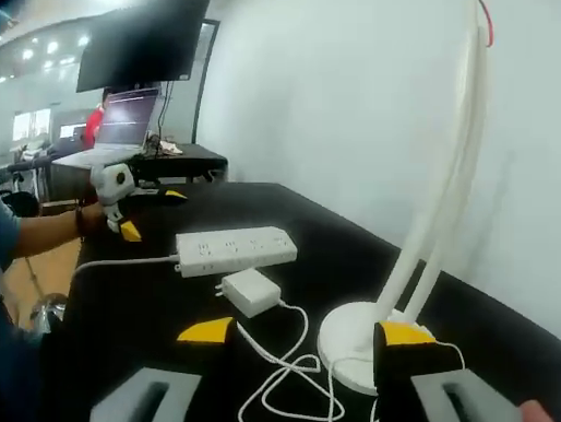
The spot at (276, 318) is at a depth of 273 millimeters.
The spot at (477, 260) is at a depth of 349 millimeters.
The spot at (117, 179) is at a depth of 366 millimeters.
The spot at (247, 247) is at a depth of 376 millimeters.
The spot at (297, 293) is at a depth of 326 millimeters.
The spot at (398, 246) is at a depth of 532 millimeters.
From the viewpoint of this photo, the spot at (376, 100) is 561 millimeters away.
